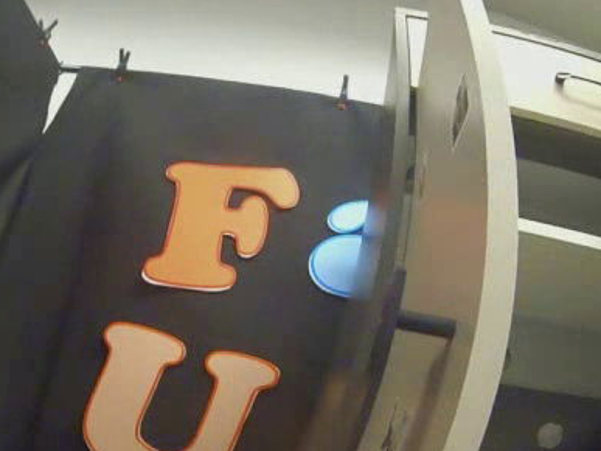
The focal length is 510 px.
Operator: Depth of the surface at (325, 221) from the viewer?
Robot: Maybe 94.9 centimeters.
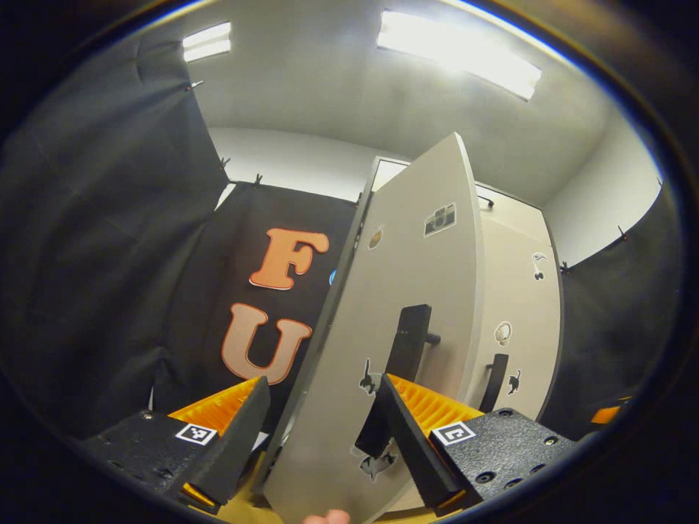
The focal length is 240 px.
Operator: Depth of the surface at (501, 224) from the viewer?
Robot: Maybe 45.7 centimeters.
